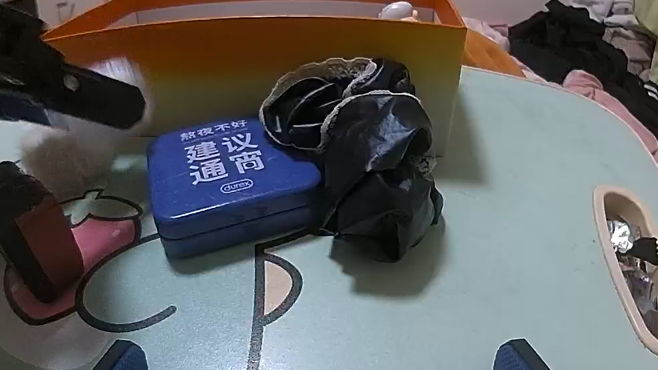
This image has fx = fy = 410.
(1) To pick up the blue tin seen at (226, 187), how wide is it across?
A. 3 centimetres B. 6 centimetres
Solution: B.
(2) What distance is there between the blue tin seen at (226, 187) and the orange box seen at (211, 49)?
A. 4 centimetres B. 13 centimetres C. 7 centimetres
Solution: C.
(3) Range to the blue tin seen at (226, 187)?
A. 15 centimetres B. 10 centimetres
Solution: A.
